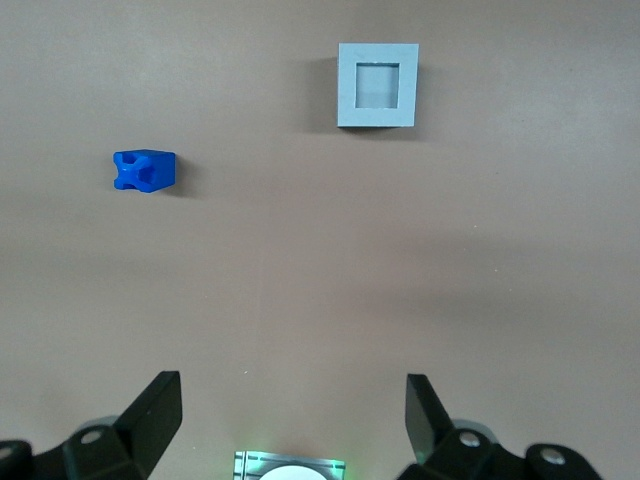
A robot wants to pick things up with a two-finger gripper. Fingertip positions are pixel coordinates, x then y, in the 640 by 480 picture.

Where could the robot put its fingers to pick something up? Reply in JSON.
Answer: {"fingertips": [[139, 195], [142, 145]]}

